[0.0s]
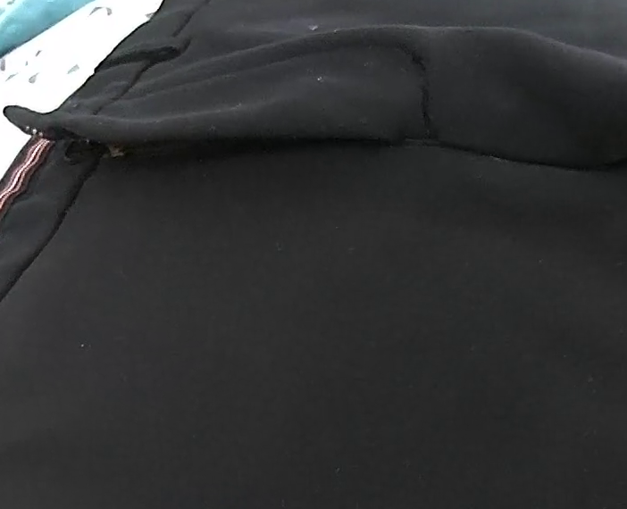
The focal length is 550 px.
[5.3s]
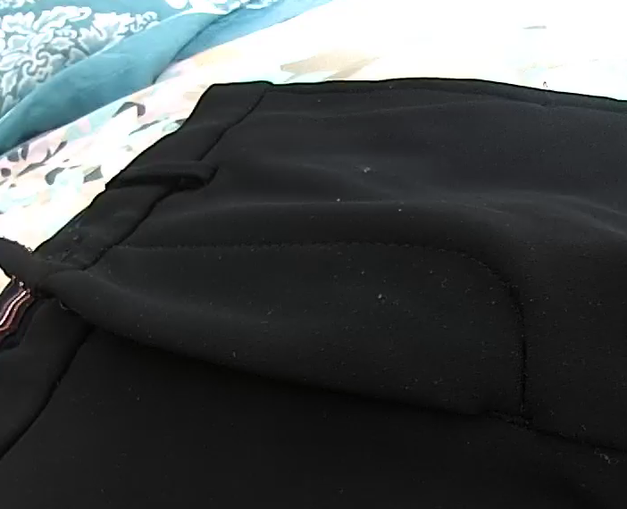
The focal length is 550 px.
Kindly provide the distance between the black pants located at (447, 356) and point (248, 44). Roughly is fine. The distance is about 34 cm.
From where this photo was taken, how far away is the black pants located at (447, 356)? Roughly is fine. I'd say 10 cm.
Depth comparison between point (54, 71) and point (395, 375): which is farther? The farther one is point (54, 71).
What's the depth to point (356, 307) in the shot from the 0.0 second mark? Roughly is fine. It's 12 cm away.
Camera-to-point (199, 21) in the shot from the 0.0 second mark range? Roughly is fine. It's roughly 25 cm from the lens.
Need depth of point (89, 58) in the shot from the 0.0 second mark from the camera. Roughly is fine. It's 30 cm away.
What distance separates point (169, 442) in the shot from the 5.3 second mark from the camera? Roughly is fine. That's 12 cm.
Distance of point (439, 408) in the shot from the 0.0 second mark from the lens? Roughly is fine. Maybe 10 cm.
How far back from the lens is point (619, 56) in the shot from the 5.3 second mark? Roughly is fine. I'd estimate 28 cm.
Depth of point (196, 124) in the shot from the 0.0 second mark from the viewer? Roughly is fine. Around 16 cm.
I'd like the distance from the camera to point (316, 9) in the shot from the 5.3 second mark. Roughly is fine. Estimated at 44 cm.
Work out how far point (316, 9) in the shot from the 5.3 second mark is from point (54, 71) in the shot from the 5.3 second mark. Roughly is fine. I'd say 21 cm.
